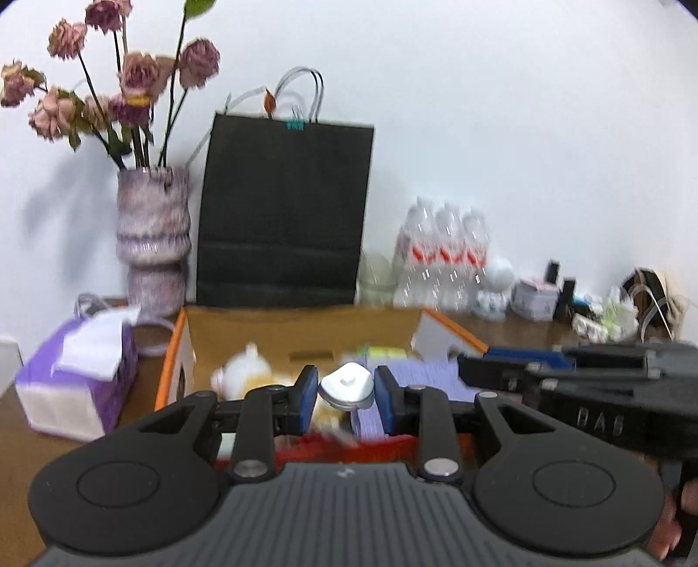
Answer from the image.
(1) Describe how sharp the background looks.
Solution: Slightly blurry and soft
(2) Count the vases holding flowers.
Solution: There is one vase holding flowers.
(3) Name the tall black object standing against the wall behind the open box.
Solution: A black paper bag
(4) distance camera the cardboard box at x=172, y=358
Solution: The cardboard box at x=172, y=358 lies at roughly 260 millimeters from the camera.
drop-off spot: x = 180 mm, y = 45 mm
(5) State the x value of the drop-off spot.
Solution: 180 mm
